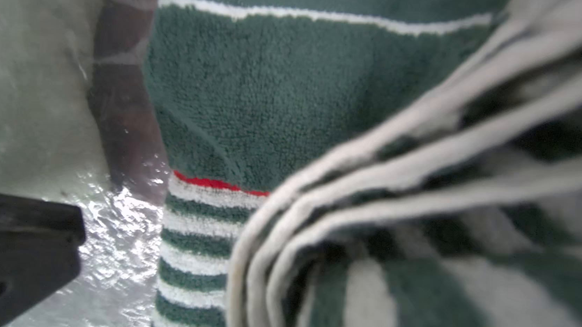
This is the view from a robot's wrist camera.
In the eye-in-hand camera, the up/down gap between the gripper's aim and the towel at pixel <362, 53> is 3.3 in up.
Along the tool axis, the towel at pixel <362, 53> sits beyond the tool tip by 0.7 in.
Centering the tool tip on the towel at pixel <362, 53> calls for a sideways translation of 0.9 in to the right.
